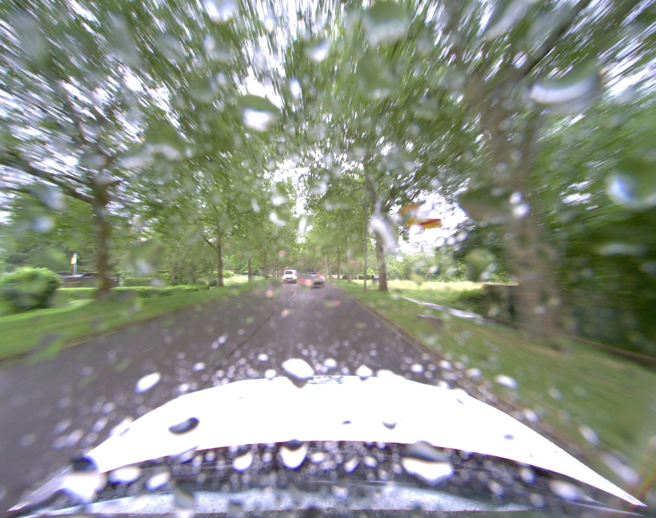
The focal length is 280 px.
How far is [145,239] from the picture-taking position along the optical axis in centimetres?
1938

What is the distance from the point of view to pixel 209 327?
7.71 metres

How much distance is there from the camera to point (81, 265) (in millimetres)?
51940

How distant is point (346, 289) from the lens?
2229cm

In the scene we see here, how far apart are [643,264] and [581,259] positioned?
143 centimetres

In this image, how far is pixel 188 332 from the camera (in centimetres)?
712

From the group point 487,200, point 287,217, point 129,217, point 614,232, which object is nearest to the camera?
point 487,200

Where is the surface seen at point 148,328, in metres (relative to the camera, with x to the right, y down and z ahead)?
(-4.97, 1.91, 7.58)

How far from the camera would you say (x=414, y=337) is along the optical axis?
6397mm

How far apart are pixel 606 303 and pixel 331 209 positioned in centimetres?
1966

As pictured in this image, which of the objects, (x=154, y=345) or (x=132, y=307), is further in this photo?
(x=132, y=307)

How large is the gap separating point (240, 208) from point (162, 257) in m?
14.9

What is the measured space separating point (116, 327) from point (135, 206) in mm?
13299

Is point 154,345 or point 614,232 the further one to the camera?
point 614,232

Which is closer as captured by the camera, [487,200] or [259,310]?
[487,200]

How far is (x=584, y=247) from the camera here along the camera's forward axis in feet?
30.8

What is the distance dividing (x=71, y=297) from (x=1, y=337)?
83.4ft

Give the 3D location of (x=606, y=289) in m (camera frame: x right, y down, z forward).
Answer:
(9.40, 1.03, 9.93)

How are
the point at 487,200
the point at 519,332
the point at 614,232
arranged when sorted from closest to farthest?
1. the point at 519,332
2. the point at 487,200
3. the point at 614,232

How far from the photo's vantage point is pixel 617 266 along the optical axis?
9741mm

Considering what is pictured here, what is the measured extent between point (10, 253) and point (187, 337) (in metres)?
63.4

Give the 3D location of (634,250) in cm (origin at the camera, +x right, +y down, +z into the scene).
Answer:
(839, -23, 812)

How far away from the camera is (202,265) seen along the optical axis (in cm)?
3757
